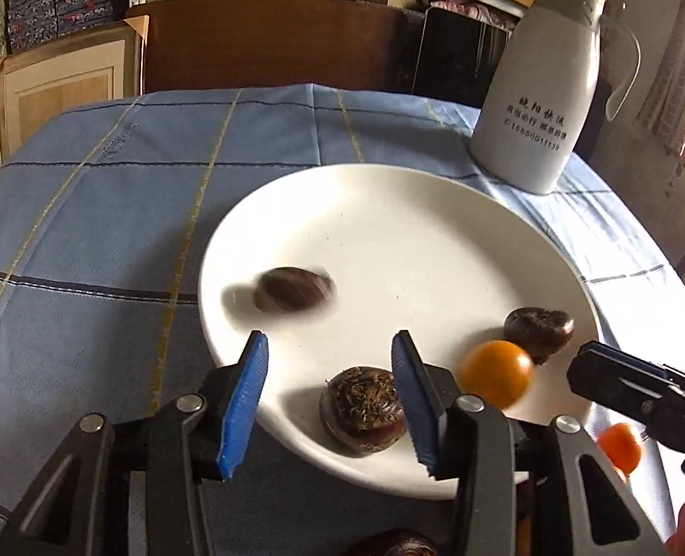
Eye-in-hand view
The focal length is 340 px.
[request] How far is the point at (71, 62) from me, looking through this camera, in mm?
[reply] 615 mm
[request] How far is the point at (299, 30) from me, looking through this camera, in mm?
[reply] 821 mm
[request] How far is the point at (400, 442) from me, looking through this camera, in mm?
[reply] 142 mm
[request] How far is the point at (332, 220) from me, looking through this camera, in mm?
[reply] 252 mm
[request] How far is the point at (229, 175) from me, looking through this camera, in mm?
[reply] 290 mm
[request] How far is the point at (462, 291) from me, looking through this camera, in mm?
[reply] 230 mm
